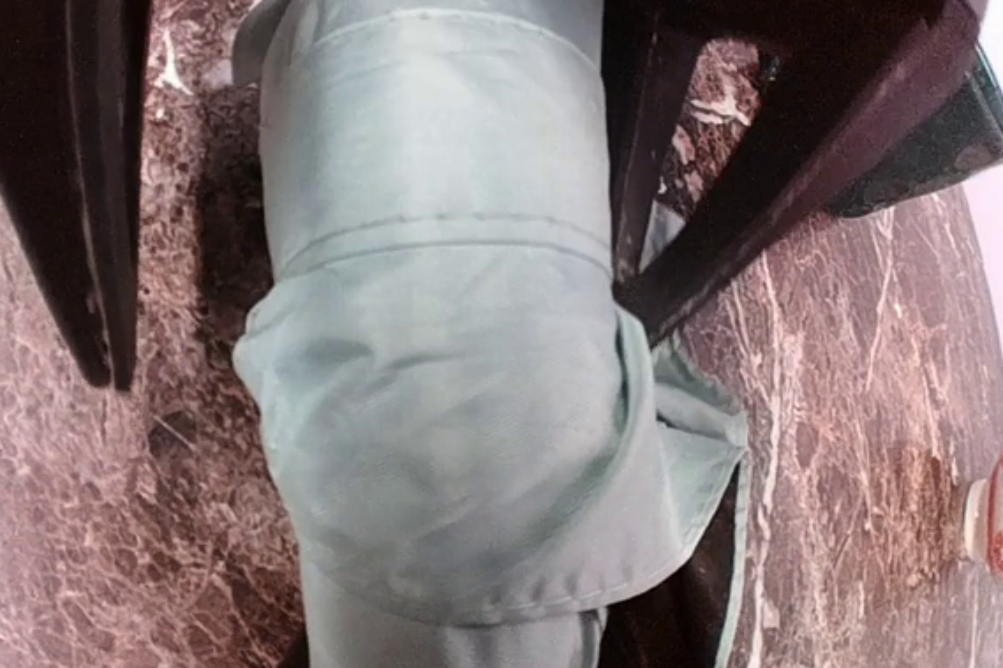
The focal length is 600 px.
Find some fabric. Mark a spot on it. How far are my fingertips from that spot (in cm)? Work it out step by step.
Where the fingertips would meet: pixel (454, 575), depth: about 9.4 cm
Fabric: pixel (487, 483), depth: about 4.9 cm
Ahead = object depth - fingertip depth = 4.9 - 9.4 = -4.5 cm
Right of the fingertips: about 0.3 cm
Down from the fingertips: about -3.4 cm
Total distance = sqrt(ahead^2 + right^2 + down^2) = sqrt((-4.5)^2 + 0.3^2 + (-3.4)^2) = 5.6 cm
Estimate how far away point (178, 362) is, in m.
0.103
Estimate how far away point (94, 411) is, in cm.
9.3
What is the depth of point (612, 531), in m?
0.052
